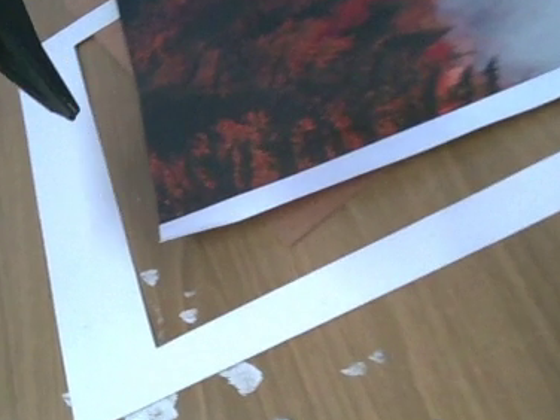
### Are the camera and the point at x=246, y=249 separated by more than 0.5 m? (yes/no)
no

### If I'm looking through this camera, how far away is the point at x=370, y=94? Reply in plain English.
From where the picture was taken, the point at x=370, y=94 is about 30.7 cm away.

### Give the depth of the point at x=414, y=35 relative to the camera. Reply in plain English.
In camera coordinates, the point at x=414, y=35 has a depth of 32.3 cm.

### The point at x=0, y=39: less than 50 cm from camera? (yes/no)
yes

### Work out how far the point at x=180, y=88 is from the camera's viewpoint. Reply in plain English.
From the lens, the point at x=180, y=88 is about 35.7 cm away.

